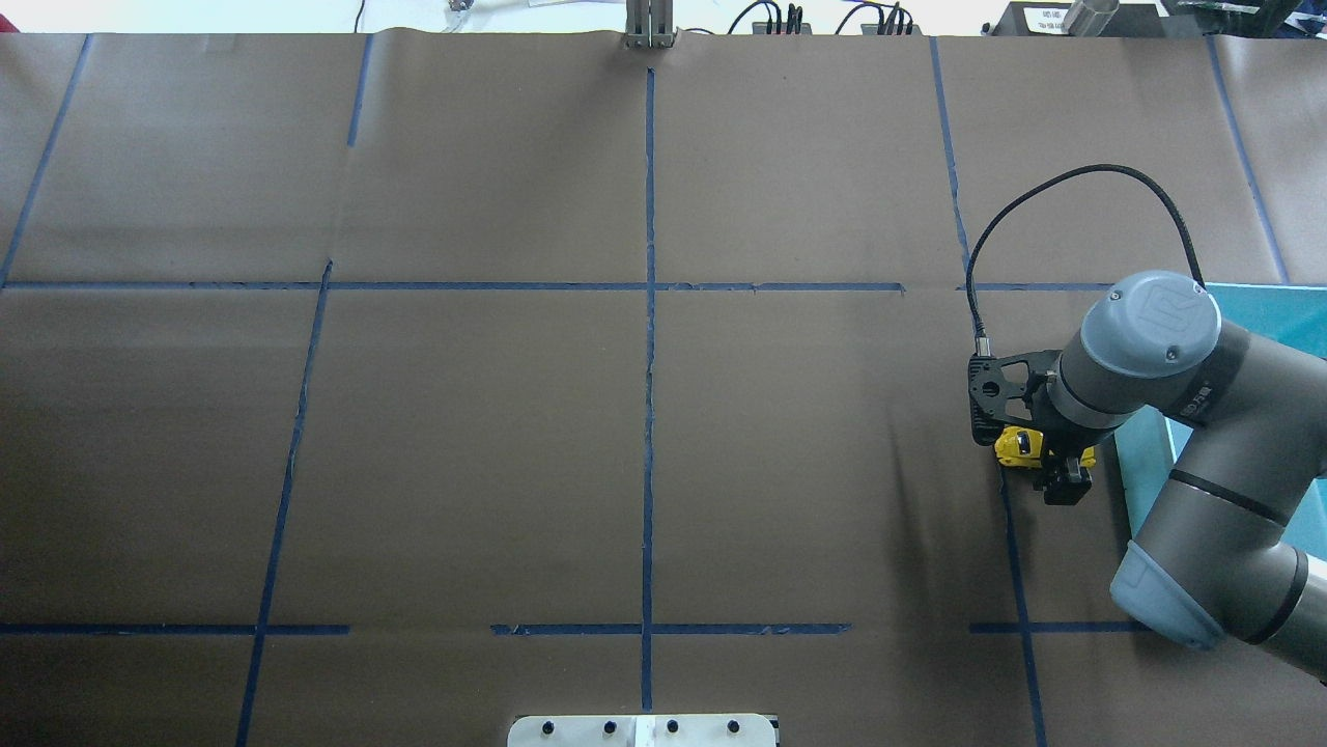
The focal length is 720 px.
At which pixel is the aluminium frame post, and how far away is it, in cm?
(650, 23), 99.1 cm
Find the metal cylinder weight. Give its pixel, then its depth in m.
(1082, 18), 1.079 m
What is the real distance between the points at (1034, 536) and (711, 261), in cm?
48.2
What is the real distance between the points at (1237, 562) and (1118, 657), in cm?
32.5
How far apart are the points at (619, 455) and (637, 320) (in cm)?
17.2
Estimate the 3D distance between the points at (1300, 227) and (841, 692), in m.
0.844
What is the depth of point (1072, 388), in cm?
59.3
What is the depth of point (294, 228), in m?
0.926
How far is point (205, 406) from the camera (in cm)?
83.4
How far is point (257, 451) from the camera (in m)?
0.822
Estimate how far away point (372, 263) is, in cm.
90.3
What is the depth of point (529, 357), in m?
0.862
